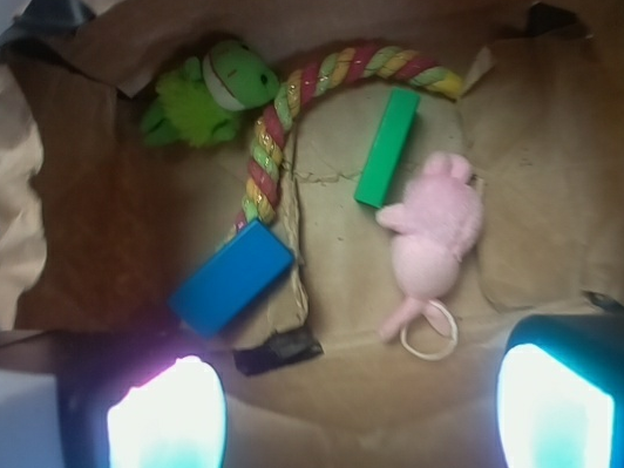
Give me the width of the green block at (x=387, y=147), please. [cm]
1.6cm
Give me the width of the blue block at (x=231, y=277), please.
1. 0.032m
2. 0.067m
1
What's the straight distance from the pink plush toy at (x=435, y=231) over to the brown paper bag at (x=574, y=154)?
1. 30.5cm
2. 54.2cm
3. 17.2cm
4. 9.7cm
4
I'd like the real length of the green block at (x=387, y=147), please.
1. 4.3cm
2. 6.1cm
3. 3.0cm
2
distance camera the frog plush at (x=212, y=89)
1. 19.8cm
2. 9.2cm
1
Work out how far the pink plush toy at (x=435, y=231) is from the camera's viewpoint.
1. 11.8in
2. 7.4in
2
